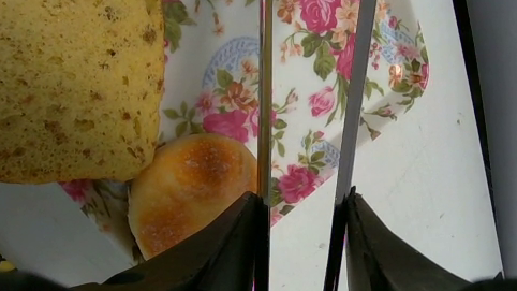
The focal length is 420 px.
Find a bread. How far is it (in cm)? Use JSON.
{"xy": [196, 175], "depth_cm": 17.5}
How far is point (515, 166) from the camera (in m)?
0.39
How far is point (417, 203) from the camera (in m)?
0.34
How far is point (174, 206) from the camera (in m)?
0.17
